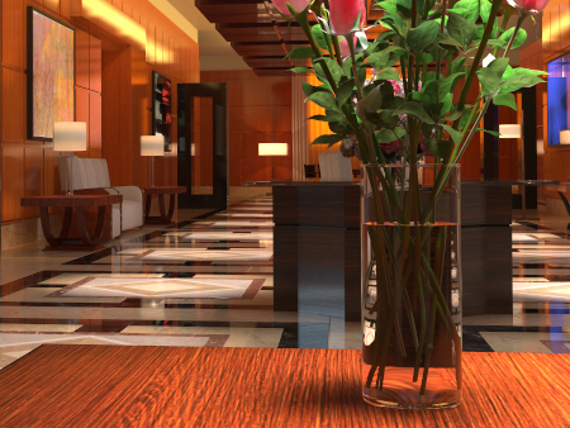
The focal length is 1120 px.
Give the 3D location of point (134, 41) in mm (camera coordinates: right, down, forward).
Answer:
(-2379, -2744, 17582)

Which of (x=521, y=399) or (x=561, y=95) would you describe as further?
(x=561, y=95)

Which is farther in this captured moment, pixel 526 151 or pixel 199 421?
pixel 526 151

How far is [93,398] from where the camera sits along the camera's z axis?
1.39m

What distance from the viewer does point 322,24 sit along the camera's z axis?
1.42 m

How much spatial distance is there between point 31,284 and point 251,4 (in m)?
9.84

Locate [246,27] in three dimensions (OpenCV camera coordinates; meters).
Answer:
(-0.68, -3.30, 19.70)

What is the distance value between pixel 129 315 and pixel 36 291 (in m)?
1.39

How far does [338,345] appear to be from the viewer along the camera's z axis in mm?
5253

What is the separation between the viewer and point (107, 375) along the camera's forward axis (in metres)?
1.54

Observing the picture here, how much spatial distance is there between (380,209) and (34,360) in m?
0.62

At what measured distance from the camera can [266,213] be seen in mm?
19935

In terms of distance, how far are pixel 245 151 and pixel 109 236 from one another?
21861 mm

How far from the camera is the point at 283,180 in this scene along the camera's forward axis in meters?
6.23

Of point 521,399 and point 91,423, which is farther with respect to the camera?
point 521,399

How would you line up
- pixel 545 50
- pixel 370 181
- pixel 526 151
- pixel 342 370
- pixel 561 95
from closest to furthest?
pixel 370 181 → pixel 342 370 → pixel 561 95 → pixel 545 50 → pixel 526 151

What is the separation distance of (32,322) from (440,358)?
15.8ft

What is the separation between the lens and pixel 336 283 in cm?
621

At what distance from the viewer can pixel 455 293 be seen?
1354 millimetres

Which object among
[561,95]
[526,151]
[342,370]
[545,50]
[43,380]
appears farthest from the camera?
[526,151]

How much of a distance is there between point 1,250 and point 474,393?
1006 cm

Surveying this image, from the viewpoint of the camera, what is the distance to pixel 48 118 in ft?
41.4

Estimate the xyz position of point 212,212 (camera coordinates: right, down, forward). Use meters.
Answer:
(-1.34, -0.04, 20.50)
